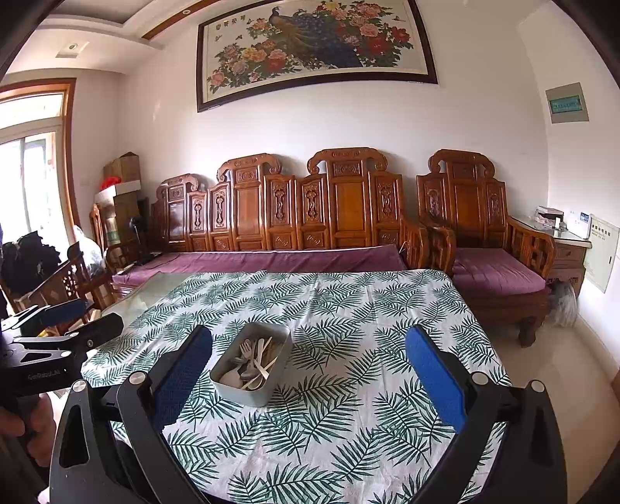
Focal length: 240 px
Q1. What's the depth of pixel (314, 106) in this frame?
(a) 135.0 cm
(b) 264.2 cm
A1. (a)

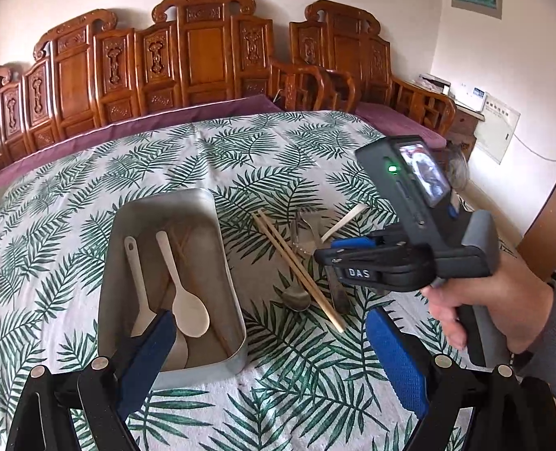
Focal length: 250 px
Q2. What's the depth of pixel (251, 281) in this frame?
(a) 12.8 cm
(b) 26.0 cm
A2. (b)

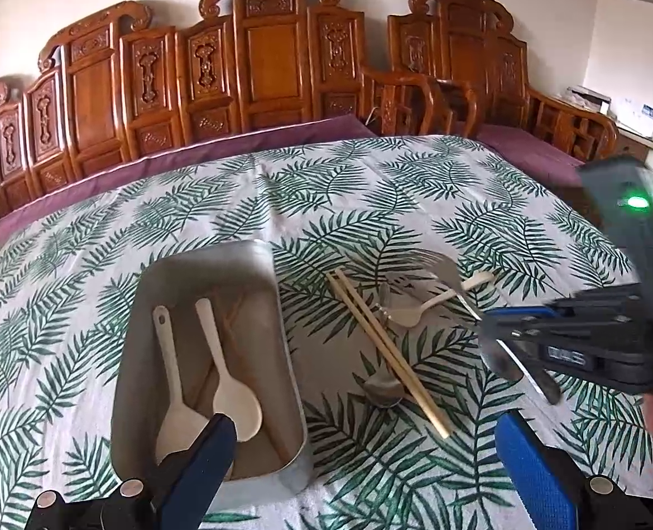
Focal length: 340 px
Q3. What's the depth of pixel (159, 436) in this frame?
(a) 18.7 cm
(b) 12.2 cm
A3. (a)

